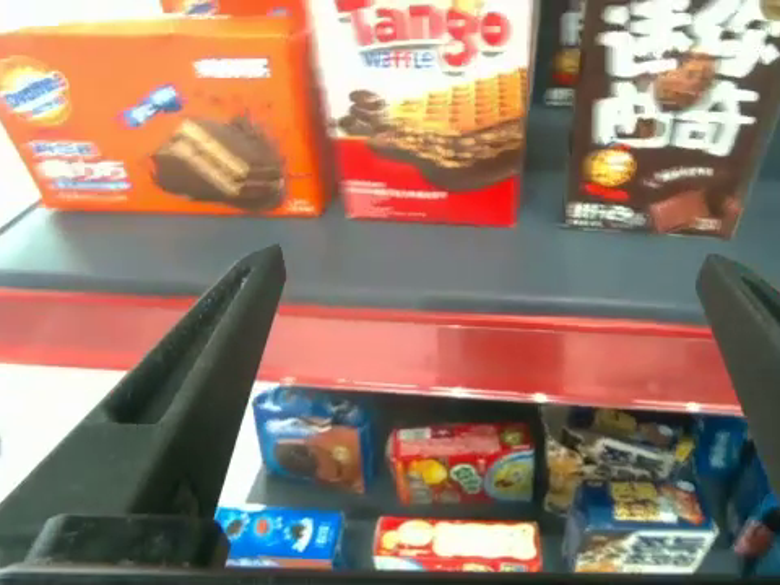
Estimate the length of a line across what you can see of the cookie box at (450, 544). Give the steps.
Physical size ≈ 15.1 cm
Edge pixels: (374, 543), (540, 547)
Size in the image = sqrt((540 - 374)^2 + (547 - 543)^2) = 166 px
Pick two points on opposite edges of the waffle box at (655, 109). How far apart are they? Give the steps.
Physical size ≈ 9.3 cm
Edge pixels: (575, 103), (774, 120)
Size in the image = sqrt((774 - 575)^2 + (120 - 103)^2) = 200 px
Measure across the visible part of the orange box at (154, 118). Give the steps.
Physical size ≈ 17.0 cm
Edge pixels: (4, 123), (319, 114)
Size in the image = sqrt((319 - 4)^2 + (123 - 114)^2) = 315 px
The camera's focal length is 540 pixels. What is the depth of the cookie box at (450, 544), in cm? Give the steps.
Distance from the camera = focal length * physical size / size in the image = 540 * 15.1 / 166 = 49.1 cm
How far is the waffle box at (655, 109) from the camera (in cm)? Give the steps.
Distance from the camera = focal length * physical size / size in the image = 540 * 9.3 / 200 = 25.1 cm
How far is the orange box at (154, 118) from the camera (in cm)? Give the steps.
Distance from the camera = focal length * physical size / size in the image = 540 * 17.0 / 315 = 29.1 cm
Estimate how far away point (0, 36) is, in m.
0.260
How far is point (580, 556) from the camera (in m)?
0.465
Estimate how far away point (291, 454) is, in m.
0.611
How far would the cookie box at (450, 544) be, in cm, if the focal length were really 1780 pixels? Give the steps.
Distance from the camera = focal length * physical size / size in the image = 1780 * 15.1 / 166 = 161.9 cm
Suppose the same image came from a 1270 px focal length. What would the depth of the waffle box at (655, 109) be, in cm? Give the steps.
Distance from the camera = focal length * physical size / size in the image = 1270 * 9.3 / 200 = 59.1 cm
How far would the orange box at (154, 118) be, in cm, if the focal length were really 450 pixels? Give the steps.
Distance from the camera = focal length * physical size / size in the image = 450 * 17.0 / 315 = 24.3 cm
